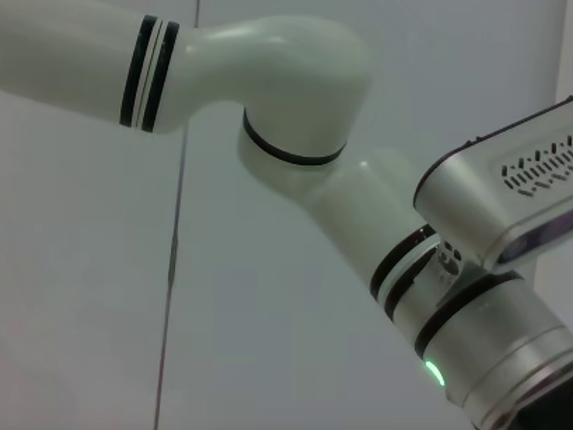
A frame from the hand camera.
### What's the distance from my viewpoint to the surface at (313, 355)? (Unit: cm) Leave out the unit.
83.2

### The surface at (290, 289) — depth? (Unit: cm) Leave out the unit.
81.9

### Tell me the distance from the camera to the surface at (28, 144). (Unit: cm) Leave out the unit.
74.8

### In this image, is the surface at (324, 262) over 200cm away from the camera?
no

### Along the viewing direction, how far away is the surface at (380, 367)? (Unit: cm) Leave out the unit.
85.0

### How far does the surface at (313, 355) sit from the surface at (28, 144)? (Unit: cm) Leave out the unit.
33.4

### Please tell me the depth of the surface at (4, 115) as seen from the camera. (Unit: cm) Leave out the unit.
74.1

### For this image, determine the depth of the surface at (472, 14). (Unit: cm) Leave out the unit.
83.3

